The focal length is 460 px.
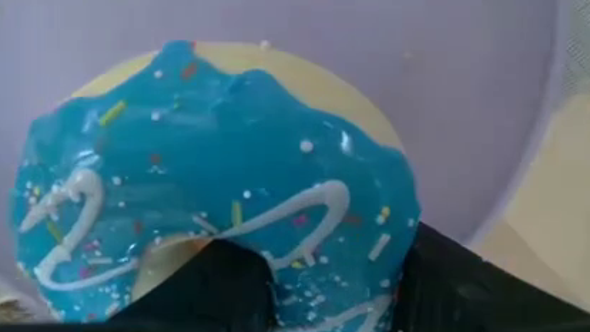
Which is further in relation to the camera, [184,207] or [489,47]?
[489,47]

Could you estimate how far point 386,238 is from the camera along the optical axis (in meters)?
0.078

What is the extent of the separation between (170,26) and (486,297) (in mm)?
117

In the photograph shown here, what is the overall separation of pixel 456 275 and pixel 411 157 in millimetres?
81

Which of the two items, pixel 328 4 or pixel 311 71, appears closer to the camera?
pixel 311 71

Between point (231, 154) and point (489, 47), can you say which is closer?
point (231, 154)

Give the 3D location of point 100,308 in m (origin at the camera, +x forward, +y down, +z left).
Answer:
(0.088, 0.027, 0.037)

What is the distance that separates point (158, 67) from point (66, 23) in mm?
84

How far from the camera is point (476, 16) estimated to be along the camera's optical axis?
13.0 cm

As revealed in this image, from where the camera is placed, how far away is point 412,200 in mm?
81

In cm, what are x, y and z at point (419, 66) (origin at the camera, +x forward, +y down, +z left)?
(13.9, -3.0, -3.7)

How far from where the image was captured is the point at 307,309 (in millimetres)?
83

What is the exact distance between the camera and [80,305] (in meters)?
0.088

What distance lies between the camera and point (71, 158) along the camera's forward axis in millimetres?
74

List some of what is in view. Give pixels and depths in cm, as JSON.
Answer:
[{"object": "blue donut", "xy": [217, 227], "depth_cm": 7.4}]

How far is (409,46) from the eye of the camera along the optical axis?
0.138 meters

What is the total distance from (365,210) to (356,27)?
0.080 metres

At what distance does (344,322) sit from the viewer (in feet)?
0.281
